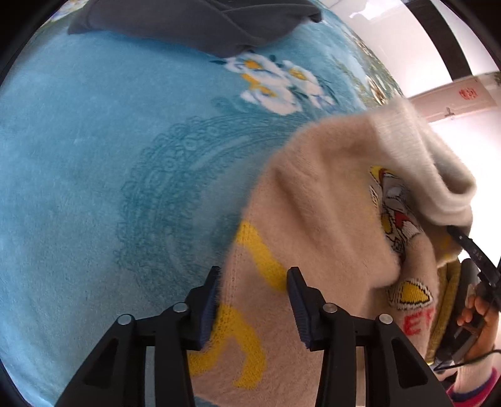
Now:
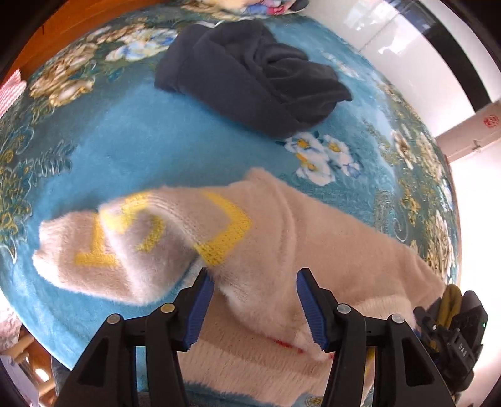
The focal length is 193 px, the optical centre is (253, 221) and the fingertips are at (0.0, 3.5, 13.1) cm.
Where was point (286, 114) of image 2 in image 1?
[230, 24]
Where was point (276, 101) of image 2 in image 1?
[213, 8]
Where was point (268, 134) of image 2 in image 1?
[201, 52]
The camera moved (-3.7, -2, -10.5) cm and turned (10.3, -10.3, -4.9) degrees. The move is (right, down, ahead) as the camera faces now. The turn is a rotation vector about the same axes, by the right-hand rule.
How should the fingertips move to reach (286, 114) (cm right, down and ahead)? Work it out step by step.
In image 1: (230, 24)
Lens distortion: too large to triangulate
Depth ≈ 25.3 cm
Right of the camera ≈ 4.9 cm
Down from the camera ≈ -15.9 cm
From the fingertips = (right, down, depth) − fingertips = (4.9, -15.9, 25.3) − (0.0, 3.5, 13.1) = (4.9, -19.4, 12.2) cm
If I closed now, would that point be between the fingertips? no
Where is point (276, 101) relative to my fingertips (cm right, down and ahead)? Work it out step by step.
In image 1: (213, 8)
Lens distortion: too large to triangulate
Depth ≈ 24.3 cm
Right of the camera ≈ 3.4 cm
Down from the camera ≈ -17.5 cm
From the fingertips = (right, down, depth) − fingertips = (3.4, -17.5, 24.3) − (0.0, 3.5, 13.1) = (3.4, -21.0, 11.2) cm
If I closed now, would that point be between the fingertips? no
